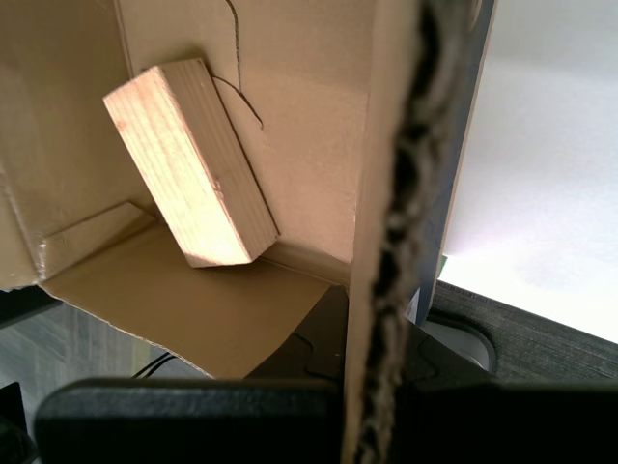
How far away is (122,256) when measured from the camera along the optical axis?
0.279 metres

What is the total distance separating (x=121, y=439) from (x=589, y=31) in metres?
0.200

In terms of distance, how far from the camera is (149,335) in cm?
21.4

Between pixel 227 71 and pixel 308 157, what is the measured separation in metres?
0.074

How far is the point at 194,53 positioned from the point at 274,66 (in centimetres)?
6.1

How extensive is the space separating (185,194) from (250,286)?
0.240 ft

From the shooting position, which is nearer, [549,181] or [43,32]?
[549,181]

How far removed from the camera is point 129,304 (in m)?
0.237

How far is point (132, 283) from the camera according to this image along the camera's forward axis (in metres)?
0.254

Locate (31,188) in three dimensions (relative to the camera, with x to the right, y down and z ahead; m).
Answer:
(-0.178, -0.025, 0.230)

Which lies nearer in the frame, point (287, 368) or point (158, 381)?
point (158, 381)

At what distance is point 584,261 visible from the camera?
18.6cm

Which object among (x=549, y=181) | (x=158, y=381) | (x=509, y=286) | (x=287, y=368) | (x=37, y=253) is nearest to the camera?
(x=158, y=381)

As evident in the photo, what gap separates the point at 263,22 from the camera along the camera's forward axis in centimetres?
20.9

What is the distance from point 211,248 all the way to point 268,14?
0.467 ft

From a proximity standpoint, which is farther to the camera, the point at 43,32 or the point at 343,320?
the point at 43,32

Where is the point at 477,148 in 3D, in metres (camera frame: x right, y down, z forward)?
(0.080, -0.041, 0.189)

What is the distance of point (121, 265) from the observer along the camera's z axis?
0.886ft

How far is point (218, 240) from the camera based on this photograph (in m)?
0.239

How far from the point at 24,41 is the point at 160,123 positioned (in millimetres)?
85

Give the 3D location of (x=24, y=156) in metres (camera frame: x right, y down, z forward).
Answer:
(-0.176, -0.044, 0.222)

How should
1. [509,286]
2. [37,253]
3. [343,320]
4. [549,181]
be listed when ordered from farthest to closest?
1. [37,253]
2. [509,286]
3. [549,181]
4. [343,320]

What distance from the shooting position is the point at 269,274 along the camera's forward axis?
26.5 cm
